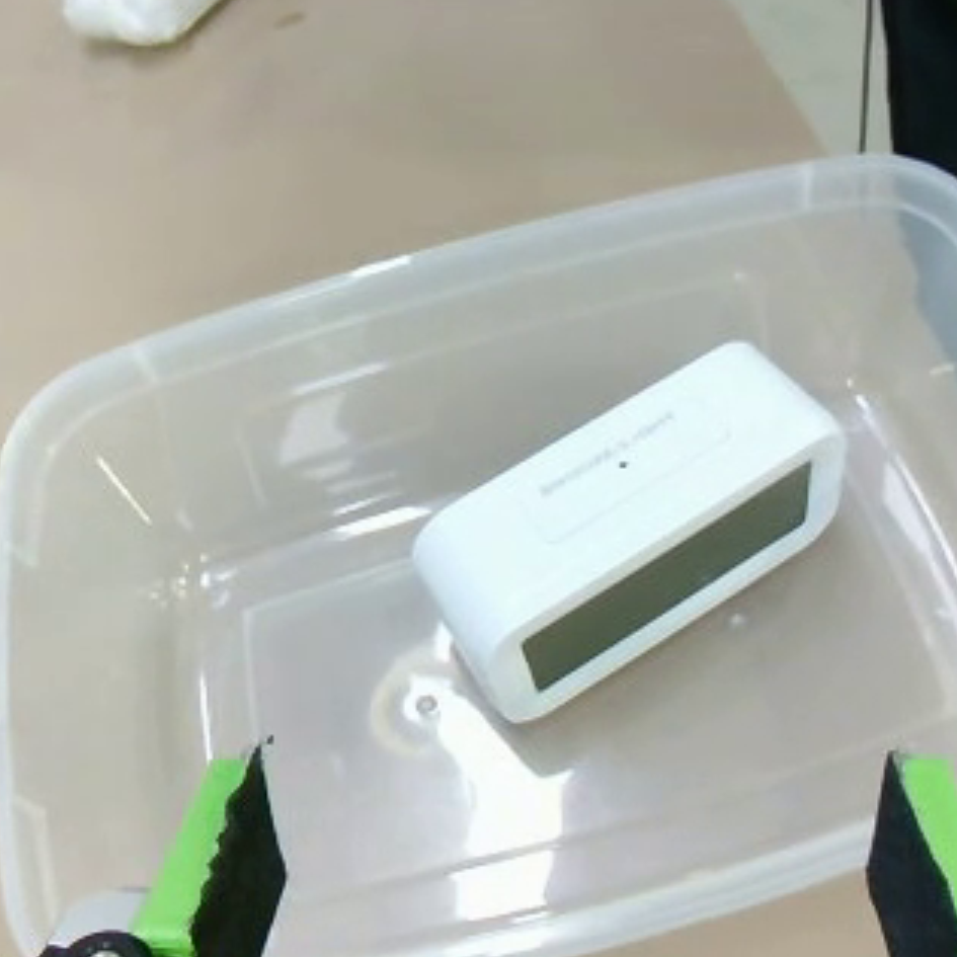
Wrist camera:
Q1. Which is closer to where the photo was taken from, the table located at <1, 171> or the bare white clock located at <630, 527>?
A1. The bare white clock is closer to the camera.

